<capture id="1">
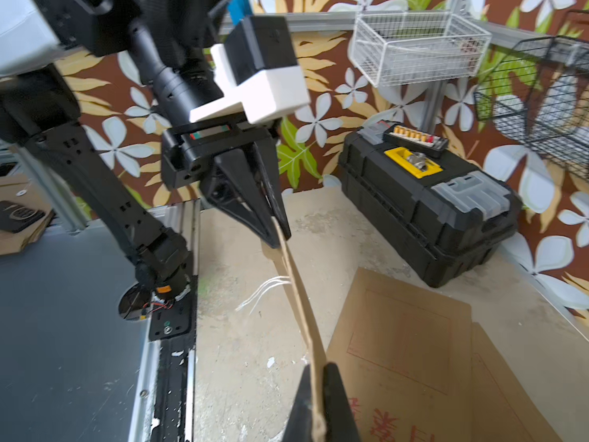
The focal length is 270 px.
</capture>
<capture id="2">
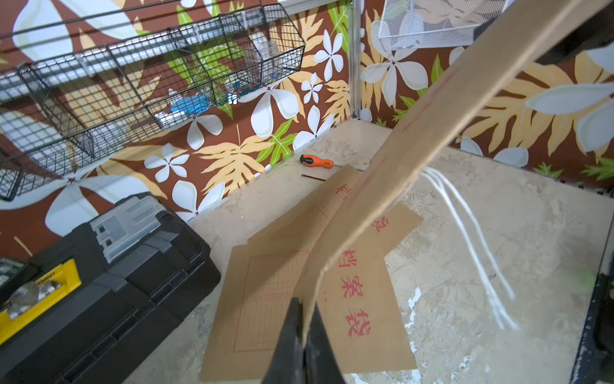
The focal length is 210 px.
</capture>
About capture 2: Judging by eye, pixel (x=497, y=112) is 58 centimeters from the camera.
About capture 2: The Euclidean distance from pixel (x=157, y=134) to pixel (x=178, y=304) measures 36 centimeters.
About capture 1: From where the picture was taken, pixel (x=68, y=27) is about 24 centimeters away.
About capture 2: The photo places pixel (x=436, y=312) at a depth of 36 centimeters.
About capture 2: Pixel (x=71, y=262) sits 33 centimeters from the camera.
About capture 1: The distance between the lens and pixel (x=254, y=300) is 57 centimeters.
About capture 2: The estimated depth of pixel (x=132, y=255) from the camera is 32 centimeters.
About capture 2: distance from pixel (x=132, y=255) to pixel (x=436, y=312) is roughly 49 centimeters
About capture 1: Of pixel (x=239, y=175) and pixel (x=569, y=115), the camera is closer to pixel (x=239, y=175).
